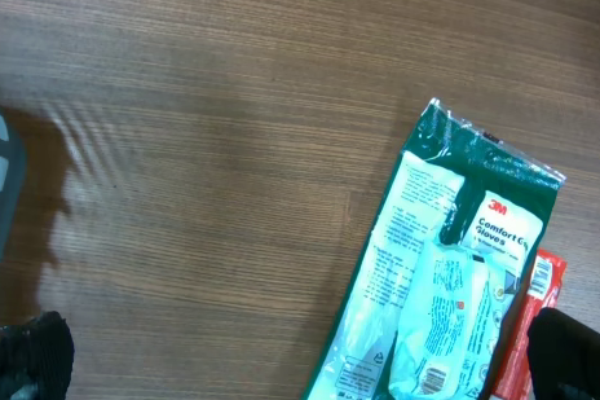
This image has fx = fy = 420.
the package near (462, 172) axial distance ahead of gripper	22.7 cm.
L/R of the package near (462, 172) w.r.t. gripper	Right.
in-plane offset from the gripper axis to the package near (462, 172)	11.9 cm to the right, 6.2 cm down.
